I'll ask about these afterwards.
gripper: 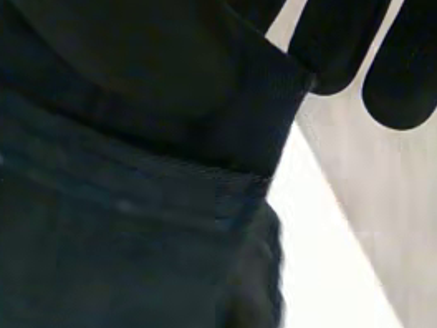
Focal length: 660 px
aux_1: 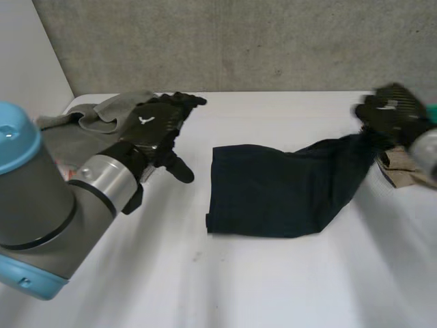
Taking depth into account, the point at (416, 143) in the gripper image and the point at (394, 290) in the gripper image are 14.2cm apart.
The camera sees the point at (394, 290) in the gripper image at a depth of 60.9cm.
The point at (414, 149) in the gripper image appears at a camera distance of 59.2cm.
